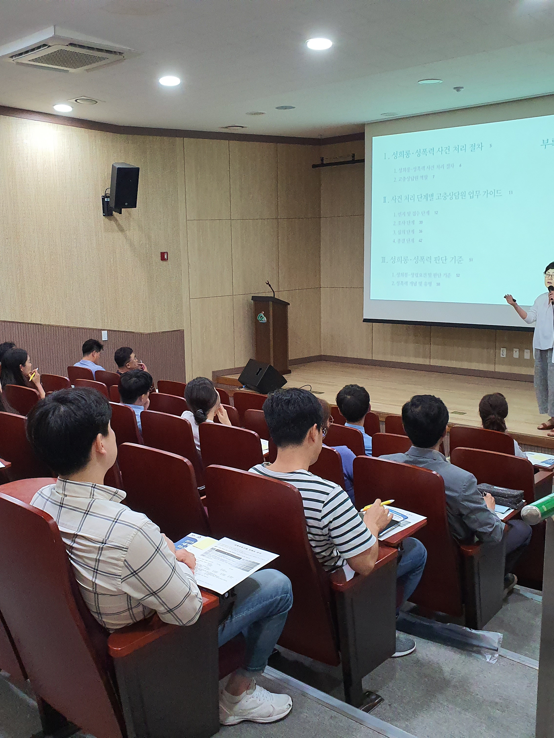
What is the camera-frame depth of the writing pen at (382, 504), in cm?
289.0
